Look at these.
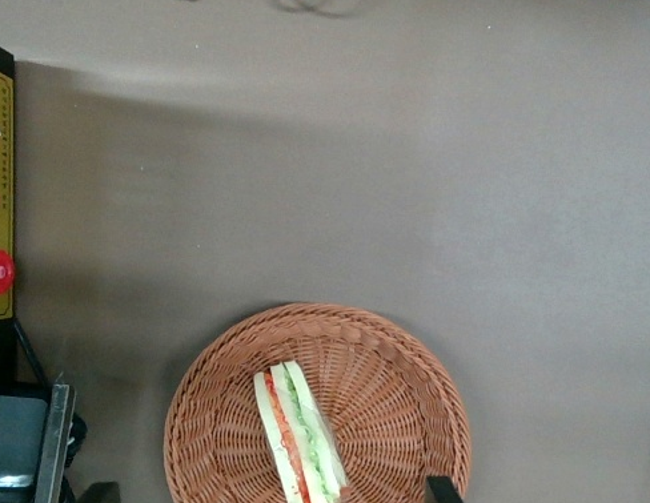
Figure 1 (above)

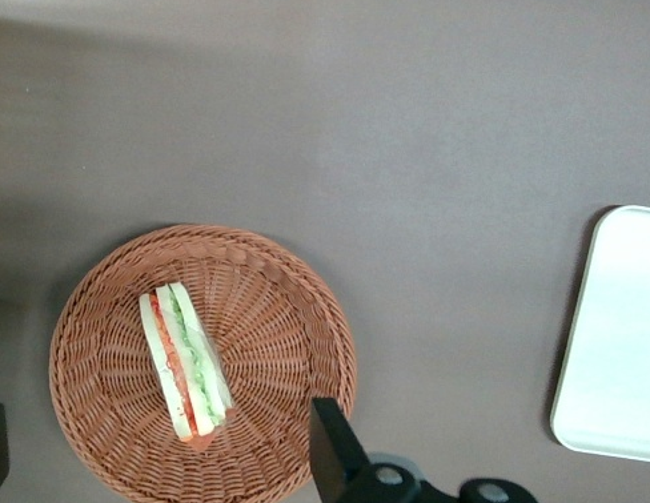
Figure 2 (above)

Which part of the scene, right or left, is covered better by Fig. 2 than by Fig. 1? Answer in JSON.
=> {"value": "right"}
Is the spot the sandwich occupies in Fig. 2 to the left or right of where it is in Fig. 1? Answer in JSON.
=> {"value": "left"}
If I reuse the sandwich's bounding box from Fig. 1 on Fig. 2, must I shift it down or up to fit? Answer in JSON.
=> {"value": "up"}
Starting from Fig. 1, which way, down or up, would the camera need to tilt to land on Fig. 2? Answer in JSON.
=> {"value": "down"}
